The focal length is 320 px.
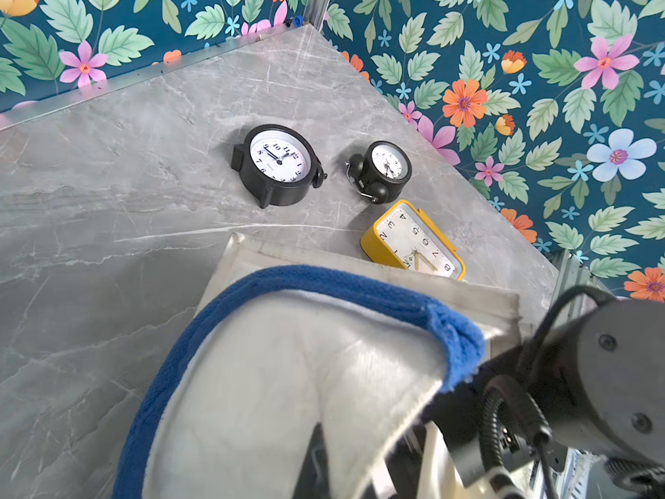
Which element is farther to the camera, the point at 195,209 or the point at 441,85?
the point at 441,85

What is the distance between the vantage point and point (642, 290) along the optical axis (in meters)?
0.59

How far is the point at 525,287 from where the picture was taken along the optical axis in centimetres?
57.5

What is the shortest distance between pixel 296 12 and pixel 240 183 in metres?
0.43

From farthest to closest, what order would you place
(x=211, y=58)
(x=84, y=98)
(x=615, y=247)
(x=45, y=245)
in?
1. (x=615, y=247)
2. (x=211, y=58)
3. (x=84, y=98)
4. (x=45, y=245)

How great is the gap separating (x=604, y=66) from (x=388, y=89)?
37.0 cm

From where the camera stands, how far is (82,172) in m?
0.38

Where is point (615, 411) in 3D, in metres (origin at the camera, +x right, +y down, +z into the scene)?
(0.104, 0.056, 0.112)

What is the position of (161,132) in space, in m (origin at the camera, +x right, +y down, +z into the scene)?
(-0.230, -0.147, 0.438)

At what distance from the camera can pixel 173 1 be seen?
0.46 metres

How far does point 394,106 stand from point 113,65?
1.675ft

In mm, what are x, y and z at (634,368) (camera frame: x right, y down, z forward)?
(116, 43, 117)

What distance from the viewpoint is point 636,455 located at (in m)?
0.11

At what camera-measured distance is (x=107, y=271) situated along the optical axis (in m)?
0.34

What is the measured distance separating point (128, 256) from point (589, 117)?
697 millimetres

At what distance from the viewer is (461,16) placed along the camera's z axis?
54.6 cm

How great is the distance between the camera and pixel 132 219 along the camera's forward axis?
0.37 meters

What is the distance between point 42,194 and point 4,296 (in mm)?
110

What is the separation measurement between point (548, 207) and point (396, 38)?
43.5 centimetres

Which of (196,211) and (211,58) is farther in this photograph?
(211,58)

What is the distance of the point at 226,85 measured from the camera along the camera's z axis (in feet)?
1.70

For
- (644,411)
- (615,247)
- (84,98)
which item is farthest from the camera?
(615,247)

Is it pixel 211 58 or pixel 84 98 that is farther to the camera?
pixel 211 58
